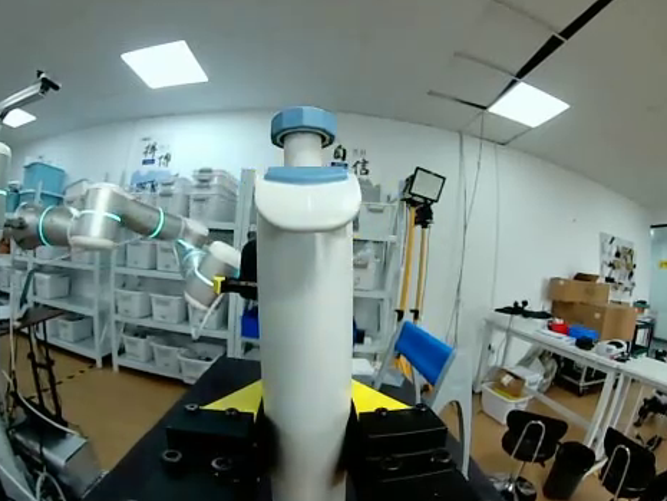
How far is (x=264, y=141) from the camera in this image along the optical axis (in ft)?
9.073

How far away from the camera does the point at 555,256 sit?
2.942 meters

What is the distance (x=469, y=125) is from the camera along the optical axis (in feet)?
8.907

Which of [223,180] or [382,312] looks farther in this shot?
[382,312]

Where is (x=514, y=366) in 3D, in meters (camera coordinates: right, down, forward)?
(1.992, 1.204, 2.685)

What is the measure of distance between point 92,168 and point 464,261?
4236mm

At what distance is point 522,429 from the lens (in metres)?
0.965

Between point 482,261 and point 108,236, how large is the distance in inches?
121.32

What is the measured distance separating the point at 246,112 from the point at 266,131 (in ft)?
1.055

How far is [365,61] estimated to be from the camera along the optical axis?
76.52 inches

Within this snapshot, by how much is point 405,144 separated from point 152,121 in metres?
2.715

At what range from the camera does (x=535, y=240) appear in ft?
9.600

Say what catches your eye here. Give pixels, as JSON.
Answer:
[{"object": "white pipette", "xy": [307, 368]}]

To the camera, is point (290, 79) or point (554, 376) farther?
point (554, 376)

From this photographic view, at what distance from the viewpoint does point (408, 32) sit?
1.541m

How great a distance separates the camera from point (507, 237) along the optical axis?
9.503 feet

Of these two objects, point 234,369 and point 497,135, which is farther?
point 497,135

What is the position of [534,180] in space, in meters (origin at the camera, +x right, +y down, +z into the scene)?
(2.398, -0.871, 2.965)
